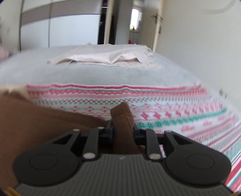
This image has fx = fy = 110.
distance the cream sheet near (105, 58) to point (136, 2) (m):
3.69
camera range to the grey bed near (105, 72) (m):
0.36
estimated depth of the cream sheet near (105, 58) (m):
0.44
point (136, 111) depth value (m):
0.21
estimated depth of point (114, 11) (m):
2.56
